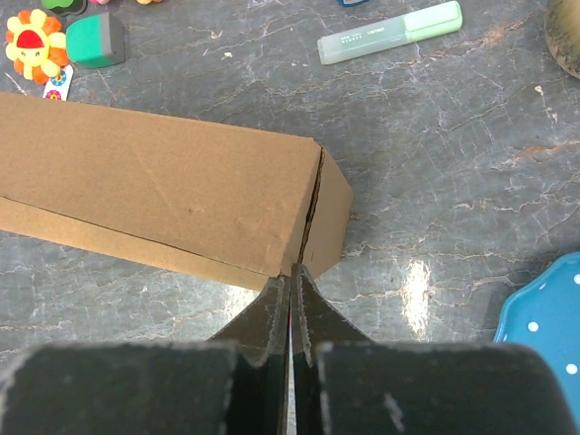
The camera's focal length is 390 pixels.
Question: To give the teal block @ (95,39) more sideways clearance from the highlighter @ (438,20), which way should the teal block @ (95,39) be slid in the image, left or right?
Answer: Left.

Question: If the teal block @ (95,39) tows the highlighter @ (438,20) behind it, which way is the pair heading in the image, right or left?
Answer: Left.

